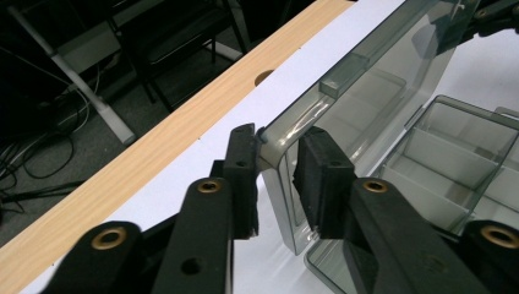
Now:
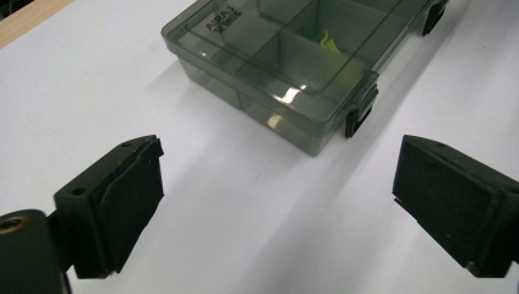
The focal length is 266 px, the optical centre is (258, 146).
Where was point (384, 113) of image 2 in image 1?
out of view
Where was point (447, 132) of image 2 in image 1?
out of view
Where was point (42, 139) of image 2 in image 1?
out of view
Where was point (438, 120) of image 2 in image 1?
out of view
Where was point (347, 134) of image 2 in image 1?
out of view
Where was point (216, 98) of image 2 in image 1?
out of view
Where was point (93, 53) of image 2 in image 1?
hidden
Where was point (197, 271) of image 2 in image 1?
out of view
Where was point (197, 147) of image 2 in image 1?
out of view
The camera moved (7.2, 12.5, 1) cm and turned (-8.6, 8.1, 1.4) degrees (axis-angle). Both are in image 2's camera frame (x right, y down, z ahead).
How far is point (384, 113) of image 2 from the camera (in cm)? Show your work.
Match in image 1: out of view, so can't triangulate
Estimated depth ≈ 18.5 cm
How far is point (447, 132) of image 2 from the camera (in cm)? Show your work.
Match in image 1: out of view, so can't triangulate
Estimated depth ≈ 17.3 cm
